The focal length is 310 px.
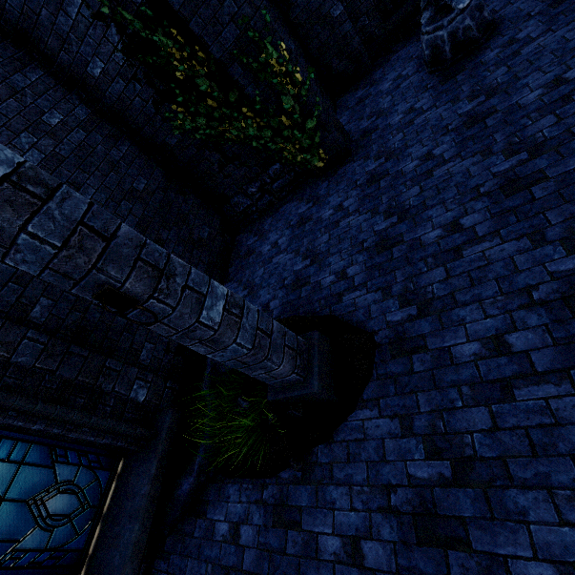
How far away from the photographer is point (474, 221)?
134 inches

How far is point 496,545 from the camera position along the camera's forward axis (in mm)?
2045

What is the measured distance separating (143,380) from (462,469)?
4147 mm

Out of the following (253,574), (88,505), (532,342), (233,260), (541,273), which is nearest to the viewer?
(532,342)

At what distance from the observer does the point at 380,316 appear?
3.58 meters

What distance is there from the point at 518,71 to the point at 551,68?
416 mm

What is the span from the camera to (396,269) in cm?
378

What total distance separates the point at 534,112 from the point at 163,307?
4625 millimetres

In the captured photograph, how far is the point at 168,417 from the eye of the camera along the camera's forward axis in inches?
172

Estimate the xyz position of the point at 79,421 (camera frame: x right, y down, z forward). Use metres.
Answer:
(-2.50, 1.62, 3.65)

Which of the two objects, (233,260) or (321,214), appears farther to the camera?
(233,260)

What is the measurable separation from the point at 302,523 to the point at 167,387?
2855mm

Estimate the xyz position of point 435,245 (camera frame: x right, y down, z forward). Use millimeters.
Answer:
(1725, -492, 3579)

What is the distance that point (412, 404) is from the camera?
9.35 ft

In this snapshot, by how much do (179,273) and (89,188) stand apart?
393 centimetres

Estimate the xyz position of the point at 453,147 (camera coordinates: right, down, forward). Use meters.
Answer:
(2.27, -1.92, 4.19)

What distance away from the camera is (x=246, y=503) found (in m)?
3.49

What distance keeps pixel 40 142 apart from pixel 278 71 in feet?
12.6

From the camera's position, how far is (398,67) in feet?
21.2

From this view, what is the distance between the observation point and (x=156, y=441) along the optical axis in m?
4.20

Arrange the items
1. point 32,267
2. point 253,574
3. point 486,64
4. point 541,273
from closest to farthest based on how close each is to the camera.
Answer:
1. point 32,267
2. point 541,273
3. point 253,574
4. point 486,64

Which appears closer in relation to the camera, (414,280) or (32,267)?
(32,267)

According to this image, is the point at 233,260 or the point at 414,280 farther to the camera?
the point at 233,260
